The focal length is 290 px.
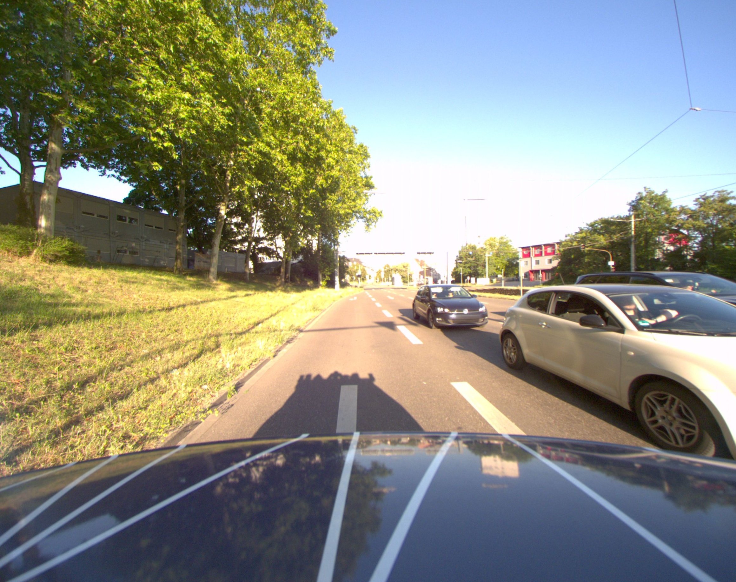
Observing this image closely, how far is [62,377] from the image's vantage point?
167 inches

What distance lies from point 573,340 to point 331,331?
7588 mm

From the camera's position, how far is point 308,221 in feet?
80.3

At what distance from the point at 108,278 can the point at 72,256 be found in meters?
1.61

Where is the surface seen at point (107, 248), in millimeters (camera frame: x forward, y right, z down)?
(23873, -22400, -3637)

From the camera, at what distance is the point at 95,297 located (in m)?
8.86

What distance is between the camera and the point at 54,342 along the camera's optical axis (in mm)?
5172

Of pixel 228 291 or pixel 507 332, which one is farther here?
pixel 228 291

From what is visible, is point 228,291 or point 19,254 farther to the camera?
point 228,291

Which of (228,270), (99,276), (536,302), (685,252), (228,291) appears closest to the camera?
(536,302)

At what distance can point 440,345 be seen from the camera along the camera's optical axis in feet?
25.0

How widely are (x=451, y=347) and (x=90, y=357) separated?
7.56 m

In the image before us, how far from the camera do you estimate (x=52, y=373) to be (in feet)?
13.9

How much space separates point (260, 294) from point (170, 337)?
1477cm

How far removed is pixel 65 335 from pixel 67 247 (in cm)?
797

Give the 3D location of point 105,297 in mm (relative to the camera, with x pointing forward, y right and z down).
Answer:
(9227, -8696, 236)

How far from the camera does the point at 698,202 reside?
37737 millimetres

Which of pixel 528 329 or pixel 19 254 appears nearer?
pixel 528 329

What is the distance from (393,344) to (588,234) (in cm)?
5910

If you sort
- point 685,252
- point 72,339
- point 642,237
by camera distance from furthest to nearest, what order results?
point 642,237, point 685,252, point 72,339

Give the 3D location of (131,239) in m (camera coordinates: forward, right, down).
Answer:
(25.69, -21.82, -4.75)

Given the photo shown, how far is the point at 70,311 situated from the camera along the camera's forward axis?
23.2 feet

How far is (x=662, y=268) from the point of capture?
42393mm
